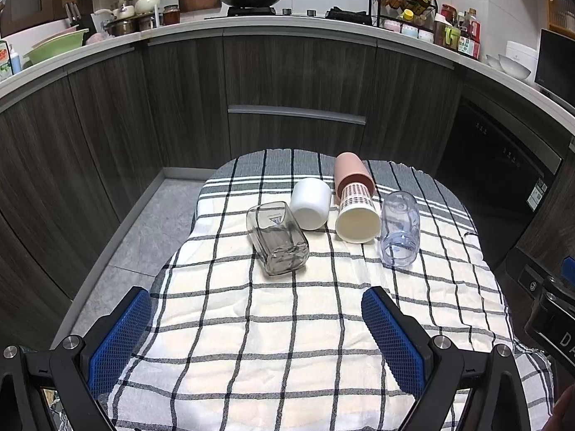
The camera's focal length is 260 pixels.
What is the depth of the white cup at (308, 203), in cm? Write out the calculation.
Actual size ≈ 6.5 cm
Edge pixels: (289, 200), (329, 207)
Size in the image = √((329 - 289)² + (207 - 200)²) = 41 px
Depth = focal length × actual size / size in the image = 260 × 6.5 / 41 = 41.2 cm
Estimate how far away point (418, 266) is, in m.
0.354
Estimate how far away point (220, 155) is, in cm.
120.8
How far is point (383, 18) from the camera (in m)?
0.845
